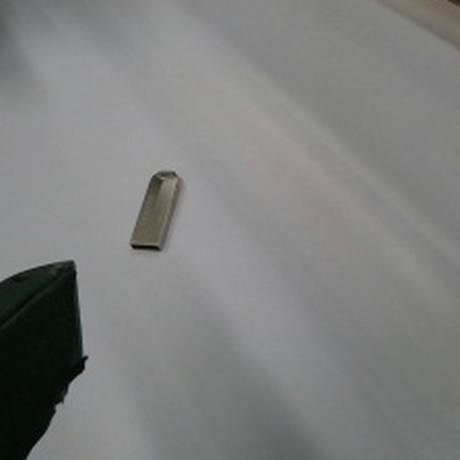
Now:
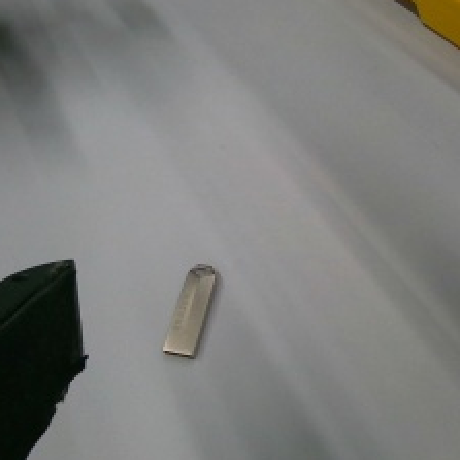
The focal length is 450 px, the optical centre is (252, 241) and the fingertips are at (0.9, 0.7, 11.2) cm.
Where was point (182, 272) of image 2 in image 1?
[146, 179]
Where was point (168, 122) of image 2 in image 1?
[126, 56]
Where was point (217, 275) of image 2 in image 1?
[180, 179]
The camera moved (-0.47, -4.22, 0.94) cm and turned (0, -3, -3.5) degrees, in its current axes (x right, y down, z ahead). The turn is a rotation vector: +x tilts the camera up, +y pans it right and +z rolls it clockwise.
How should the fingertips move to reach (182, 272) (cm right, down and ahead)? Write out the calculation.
Same point in image 1: (146, 179)
Lens distortion: small
Corrected for the turn = (146, 179) rotated by (0, 3, 3.5) degrees = (174, 174)
Shift in y = 174 − 272 = -98 px
Pixels from centre = 174 − 241 = -67 px
Depth = (focal length × move down − pixels from centre × move ahead) ÷ shift = (450 × (-4.22) − (-67) × 0.94) ÷ (-98) = (-1899 − (-62.98)) ÷ (-98) = -1836.02 ÷ (-98) = 18.7 cm
Right of the camera = (x − centre x) × depth ÷ focal length = (182 − 252) × 18.7 ÷ 450 = -2.9 cm
Down from the camera = (y − centre y) × depth ÷ focal length = (272 − 241) × 18.7 ÷ 450 = 1.3 cm
From the fingertips = (right, down, depth) − fingertips = (-2.9, 1.3, 18.7) − (0.9, 0.7, 11.2) = (-3.8, 0.6, 7.5) cm
Is that point where the fingertips would close? no
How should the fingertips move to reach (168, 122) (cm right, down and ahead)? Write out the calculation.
Same point in image 1: (126, 56)
Lens distortion: small
Corrected for the turn = (126, 56) rotated by (0, 3, 3.5) degrees = (162, 52)
Shift in y = 52 − 122 = -70 px
Pixels from centre = 52 − 241 = -189 px
Depth = (focal length × move down − pixels from centre × move ahead) ÷ shift = (450 × (-4.22) − (-189) × 0.94) ÷ (-70) = (-1899 − (-177.66)) ÷ (-70) = -1721.34 ÷ (-70) = 24.6 cm
Right of the camera = (x − centre x) × depth ÷ focal length = (168 − 252) × 24.6 ÷ 450 = -4.6 cm
Down from the camera = (y − centre y) × depth ÷ focal length = (122 − 241) × 24.6 ÷ 450 = -6.5 cm
From the fingertips = (right, down, depth) − fingertips = (-4.6, -6.5, 24.6) − (0.9, 0.7, 11.2) = (-5.5, -7.2, 13.4) cm
Is that point where the fingertips would close? no
